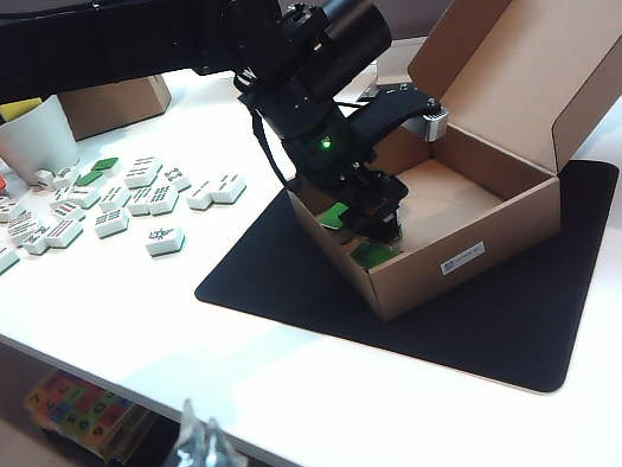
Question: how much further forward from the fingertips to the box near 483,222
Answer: 0.328m forward.

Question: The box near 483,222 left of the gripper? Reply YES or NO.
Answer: NO

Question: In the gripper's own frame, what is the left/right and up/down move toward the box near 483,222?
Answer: 0.194m right, then 0.151m down.

